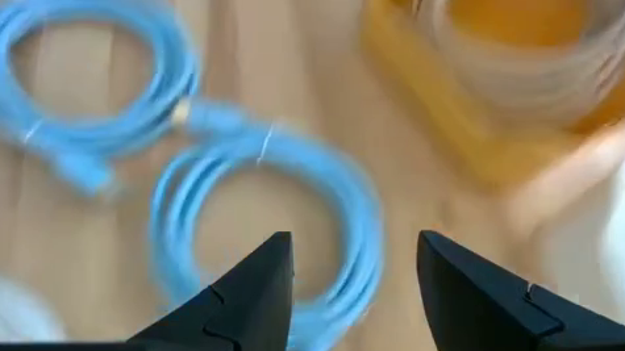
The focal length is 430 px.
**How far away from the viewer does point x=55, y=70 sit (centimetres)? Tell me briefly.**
Point x=55, y=70 is at a depth of 27.8 centimeters.

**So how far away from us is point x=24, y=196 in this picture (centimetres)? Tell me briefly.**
Looking through the camera, point x=24, y=196 is about 23.8 centimeters away.

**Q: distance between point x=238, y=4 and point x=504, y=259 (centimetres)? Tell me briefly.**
The real-world distance between point x=238, y=4 and point x=504, y=259 is approximately 27.0 centimeters.

